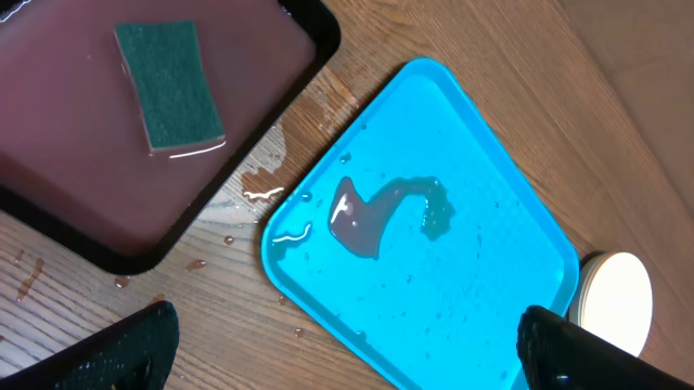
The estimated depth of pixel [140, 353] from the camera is 8 centimetres.
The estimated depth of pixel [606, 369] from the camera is 6 centimetres.
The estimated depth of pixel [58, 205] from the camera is 25 centimetres.
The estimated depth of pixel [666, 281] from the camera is 68 centimetres.
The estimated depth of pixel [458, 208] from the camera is 42 centimetres.
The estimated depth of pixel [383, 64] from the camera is 38 centimetres.
